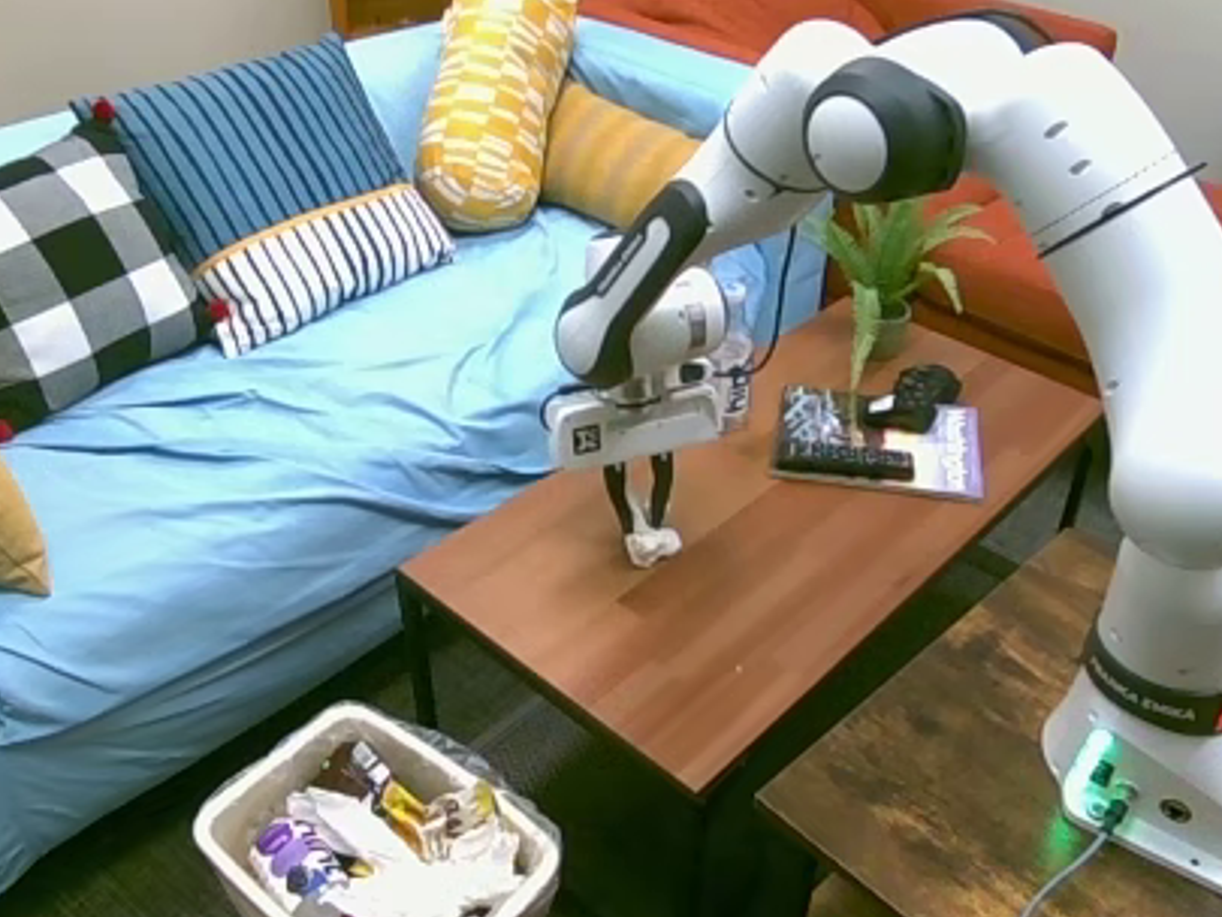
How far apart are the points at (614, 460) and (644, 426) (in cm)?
4.9
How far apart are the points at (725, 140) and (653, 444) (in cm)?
42.2
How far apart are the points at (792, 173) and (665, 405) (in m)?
0.405
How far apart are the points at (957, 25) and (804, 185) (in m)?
0.179
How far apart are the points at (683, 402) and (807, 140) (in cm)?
43.9
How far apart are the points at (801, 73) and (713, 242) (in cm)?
16.6
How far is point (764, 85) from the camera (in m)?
0.962
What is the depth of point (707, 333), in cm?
119.1
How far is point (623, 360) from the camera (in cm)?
112.8
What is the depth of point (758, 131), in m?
0.972
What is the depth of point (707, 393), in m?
1.333
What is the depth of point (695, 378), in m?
1.312
